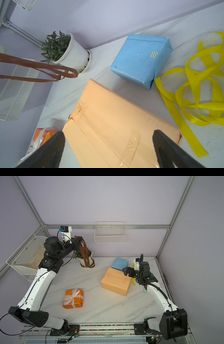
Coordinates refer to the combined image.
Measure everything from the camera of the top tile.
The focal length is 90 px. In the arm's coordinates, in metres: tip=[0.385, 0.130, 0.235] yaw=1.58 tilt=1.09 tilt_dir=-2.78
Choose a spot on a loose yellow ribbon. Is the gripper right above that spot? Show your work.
Loose yellow ribbon: pixel (195, 84)
Where the gripper would land: (137, 137)
Offset right in the picture: about 0.124 m
Offset up in the picture: about 0.108 m
Picture right, in the arm's axes = (cos(yaw), sin(yaw)) = (cos(1.58), sin(1.58)) = (-0.009, 1.000)
Picture up, in the arm's axes = (-sin(yaw), cos(yaw)) = (-1.000, -0.009)
Move = offset right * picture right + offset up * picture up = 0.124 * (-0.009, 1.000) + 0.108 * (-1.000, -0.009) = (-0.109, 0.123) m
New position = tip + move = (0.385, 0.130) + (-0.109, 0.123) = (0.276, 0.253) m
Length of the move = sqrt((-0.109)^2 + 0.123^2) = 0.164 m
Lined up (within 0.02 m)? 0.164 >= 0.02, so no
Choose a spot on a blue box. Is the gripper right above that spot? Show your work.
Blue box: pixel (140, 61)
Where the gripper would land: (137, 137)
Offset right in the picture: about 0.022 m
Offset up in the picture: about 0.181 m
Picture right, in the arm's axes = (cos(yaw), sin(yaw)) = (cos(1.58), sin(1.58)) = (-0.009, 1.000)
Picture up, in the arm's axes = (-sin(yaw), cos(yaw)) = (-1.000, -0.009)
Move = offset right * picture right + offset up * picture up = 0.022 * (-0.009, 1.000) + 0.181 * (-1.000, -0.009) = (-0.181, 0.020) m
New position = tip + move = (0.385, 0.130) + (-0.181, 0.020) = (0.204, 0.150) m
Length of the move = sqrt((-0.181)^2 + 0.020^2) = 0.182 m
Lined up (within 0.02 m)? 0.182 >= 0.02, so no
